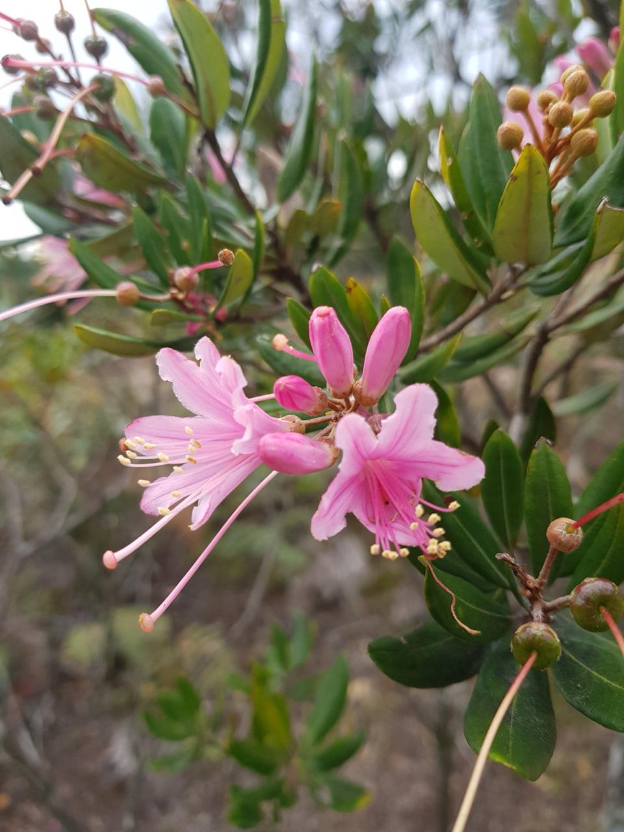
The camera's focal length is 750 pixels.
Which of the green round fruit at (535, 643) and the green leaf at (484, 153) is at the front, depth-wise? The green round fruit.
